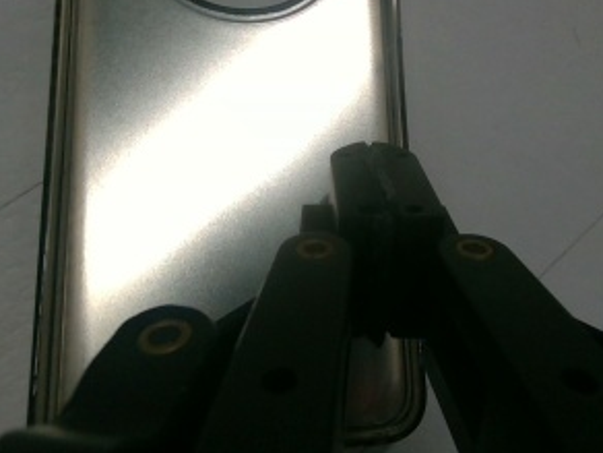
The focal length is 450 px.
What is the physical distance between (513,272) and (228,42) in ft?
0.292

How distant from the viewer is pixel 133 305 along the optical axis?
103 mm

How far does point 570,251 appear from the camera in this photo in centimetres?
11.5

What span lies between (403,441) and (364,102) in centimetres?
8.3

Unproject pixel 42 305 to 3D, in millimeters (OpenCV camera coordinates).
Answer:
(-55, 17, 101)

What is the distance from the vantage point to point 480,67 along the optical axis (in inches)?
4.80

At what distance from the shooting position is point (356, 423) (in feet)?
0.310

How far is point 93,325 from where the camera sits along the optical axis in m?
0.101

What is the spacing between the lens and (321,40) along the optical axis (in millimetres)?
118

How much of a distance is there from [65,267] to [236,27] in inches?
2.80

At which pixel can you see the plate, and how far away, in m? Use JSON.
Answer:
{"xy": [209, 149], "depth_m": 0.110}

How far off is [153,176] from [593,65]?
0.420 feet

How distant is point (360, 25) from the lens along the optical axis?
0.394ft

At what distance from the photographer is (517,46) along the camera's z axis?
0.124m

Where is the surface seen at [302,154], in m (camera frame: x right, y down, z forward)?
(0.000, -0.018, 0.112)
